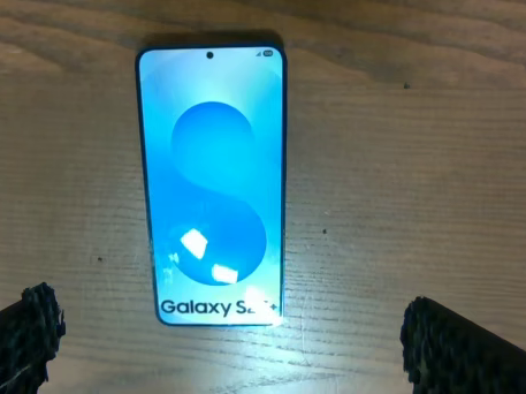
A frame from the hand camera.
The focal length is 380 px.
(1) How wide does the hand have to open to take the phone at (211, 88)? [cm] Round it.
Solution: 7 centimeters
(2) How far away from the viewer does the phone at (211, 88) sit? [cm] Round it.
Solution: 19 centimeters
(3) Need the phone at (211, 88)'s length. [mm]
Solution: 154 millimeters
